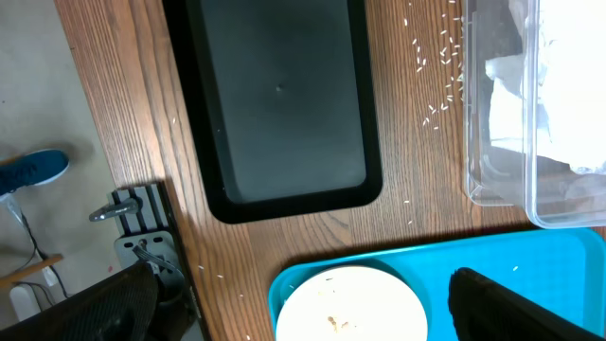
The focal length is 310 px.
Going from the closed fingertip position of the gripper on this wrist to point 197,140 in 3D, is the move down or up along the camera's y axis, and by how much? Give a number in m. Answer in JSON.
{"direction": "up", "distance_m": 0.067}

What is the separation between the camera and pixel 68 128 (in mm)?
1161

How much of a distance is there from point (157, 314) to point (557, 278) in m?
0.481

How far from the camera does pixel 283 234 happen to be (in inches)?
14.85

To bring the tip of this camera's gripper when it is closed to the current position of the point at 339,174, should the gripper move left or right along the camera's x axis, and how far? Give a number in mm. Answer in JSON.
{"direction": "right", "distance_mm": 41}

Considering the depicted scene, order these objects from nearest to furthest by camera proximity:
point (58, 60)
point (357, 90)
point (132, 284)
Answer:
point (132, 284) → point (357, 90) → point (58, 60)

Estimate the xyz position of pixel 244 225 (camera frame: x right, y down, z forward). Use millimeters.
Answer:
(-73, 66, 375)

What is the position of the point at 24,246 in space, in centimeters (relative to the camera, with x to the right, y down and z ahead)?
(-116.2, 31.2, 126.0)

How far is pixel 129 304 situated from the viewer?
8.1 centimetres

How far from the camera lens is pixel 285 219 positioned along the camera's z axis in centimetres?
37.3

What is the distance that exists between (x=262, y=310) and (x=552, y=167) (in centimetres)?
38.9

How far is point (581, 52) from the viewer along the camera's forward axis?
0.285 meters

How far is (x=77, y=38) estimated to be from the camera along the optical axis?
1.076 ft

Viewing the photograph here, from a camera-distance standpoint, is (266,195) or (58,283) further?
(58,283)

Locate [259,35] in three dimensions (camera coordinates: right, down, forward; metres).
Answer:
(-0.048, -0.145, 0.327)

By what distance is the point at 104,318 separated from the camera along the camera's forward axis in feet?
0.234

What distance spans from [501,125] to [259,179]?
0.890 ft

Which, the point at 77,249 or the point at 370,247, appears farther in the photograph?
the point at 77,249

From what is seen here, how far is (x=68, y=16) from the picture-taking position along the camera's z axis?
32.3cm

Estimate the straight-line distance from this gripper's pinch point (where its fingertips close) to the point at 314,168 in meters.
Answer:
0.267

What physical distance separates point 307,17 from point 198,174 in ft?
0.699

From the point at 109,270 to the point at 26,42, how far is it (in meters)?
0.917

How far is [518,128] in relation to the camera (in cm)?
32.1

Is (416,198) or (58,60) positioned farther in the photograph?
(58,60)

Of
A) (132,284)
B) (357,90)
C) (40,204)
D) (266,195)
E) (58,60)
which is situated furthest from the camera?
(40,204)

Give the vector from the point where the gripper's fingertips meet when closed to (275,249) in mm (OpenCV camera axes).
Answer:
(-36, 63, 286)

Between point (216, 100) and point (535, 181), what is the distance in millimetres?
318
